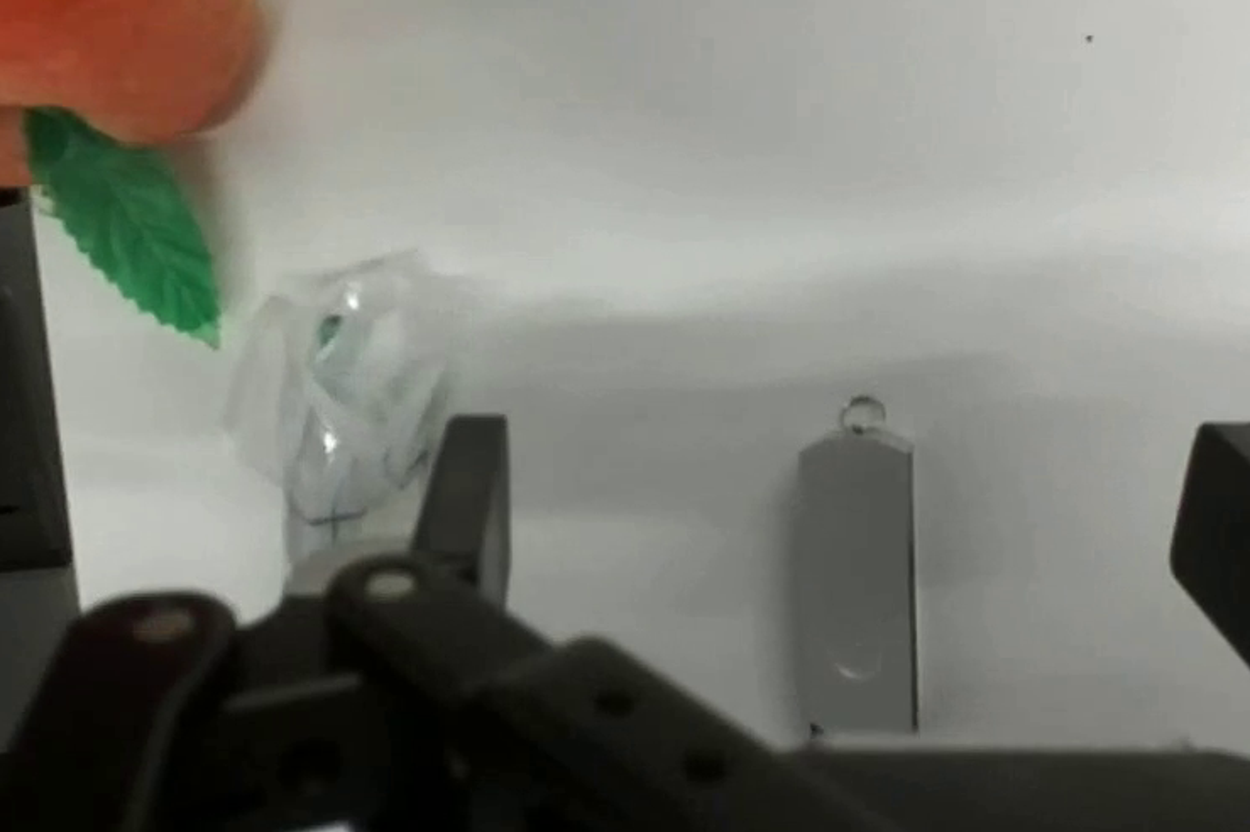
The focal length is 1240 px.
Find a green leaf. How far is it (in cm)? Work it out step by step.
Pixel: (122, 208)
Opposite edges: (85, 253), (179, 187)
Size in pixels = sqrt((179 - 85)^2 + (253 - 187)^2) = 115 px
Real size ≈ 2.0 cm
Distance = focal length * real size / size in pixels = 1240 * 2.0 / 115 = 21.6 cm
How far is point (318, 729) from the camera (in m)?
0.113
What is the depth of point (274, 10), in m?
0.231
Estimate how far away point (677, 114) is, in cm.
20.9
